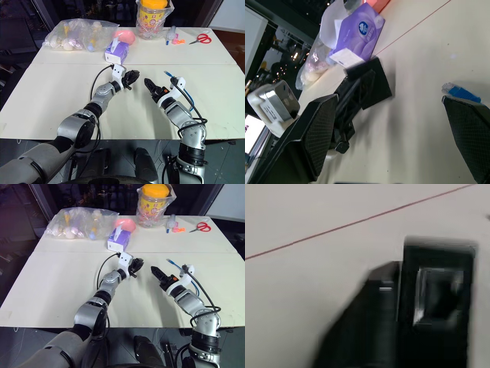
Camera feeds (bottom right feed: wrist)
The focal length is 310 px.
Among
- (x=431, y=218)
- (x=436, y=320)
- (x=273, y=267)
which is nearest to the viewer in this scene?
(x=436, y=320)

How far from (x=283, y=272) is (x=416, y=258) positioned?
0.105m

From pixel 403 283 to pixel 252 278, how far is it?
4.20 inches

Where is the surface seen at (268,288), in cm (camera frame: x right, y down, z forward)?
(-4.8, 0.6, 16.3)

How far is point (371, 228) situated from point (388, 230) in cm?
1.1

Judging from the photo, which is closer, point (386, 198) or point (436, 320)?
point (436, 320)

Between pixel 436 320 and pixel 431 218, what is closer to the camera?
pixel 436 320

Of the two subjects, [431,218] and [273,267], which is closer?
[273,267]

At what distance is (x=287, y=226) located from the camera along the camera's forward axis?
0.683 ft

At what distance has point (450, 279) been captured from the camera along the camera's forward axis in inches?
3.29

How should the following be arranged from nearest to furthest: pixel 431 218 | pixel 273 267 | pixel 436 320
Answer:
pixel 436 320 < pixel 273 267 < pixel 431 218

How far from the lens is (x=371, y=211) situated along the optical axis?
0.236 meters

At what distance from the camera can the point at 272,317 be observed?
0.487 feet

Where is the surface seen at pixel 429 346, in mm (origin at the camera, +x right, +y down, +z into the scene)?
(16, 19, 83)

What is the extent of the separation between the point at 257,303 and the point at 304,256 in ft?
0.136

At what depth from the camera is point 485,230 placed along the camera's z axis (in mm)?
232

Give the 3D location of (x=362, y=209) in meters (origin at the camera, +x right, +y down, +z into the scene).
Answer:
(-0.004, -0.050, 0.235)

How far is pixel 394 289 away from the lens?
8.8cm

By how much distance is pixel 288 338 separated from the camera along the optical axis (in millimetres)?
139

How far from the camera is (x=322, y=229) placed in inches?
8.25

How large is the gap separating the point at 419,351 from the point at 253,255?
5.10 inches

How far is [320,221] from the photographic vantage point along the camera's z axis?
0.217 metres
